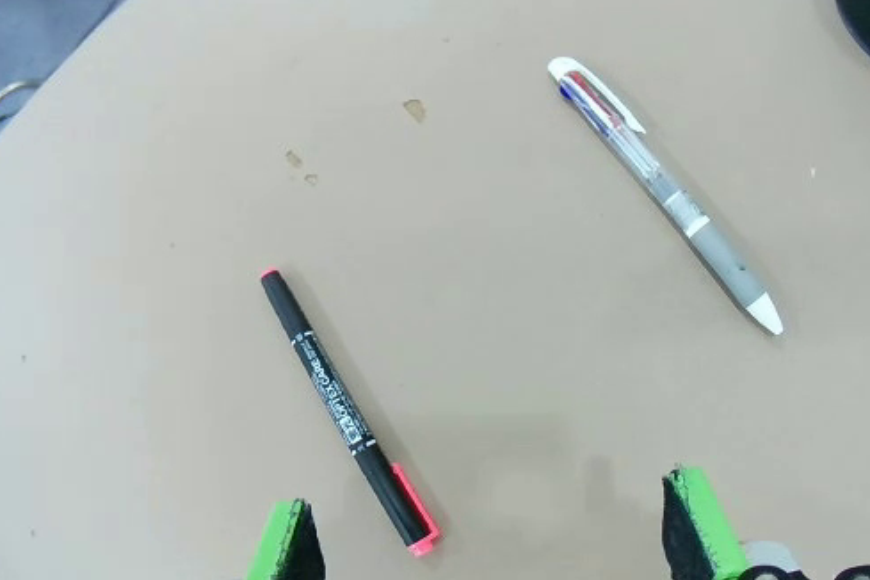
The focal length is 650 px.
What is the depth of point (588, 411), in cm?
24.1
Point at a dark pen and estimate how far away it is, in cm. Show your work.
Location: (346, 410)
Edges: (262, 278), (430, 551)
Apparent span = √((430 - 262)² + (551 - 278)²) = 321 px
Real span ≈ 13.0 cm
Depth = focal length · real span / apparent span = 650 · 13.0 / 321 = 26.3 cm
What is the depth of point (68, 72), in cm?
31.0
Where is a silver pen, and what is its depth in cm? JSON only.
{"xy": [666, 194], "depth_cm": 23.8}
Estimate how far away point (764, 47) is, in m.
0.243
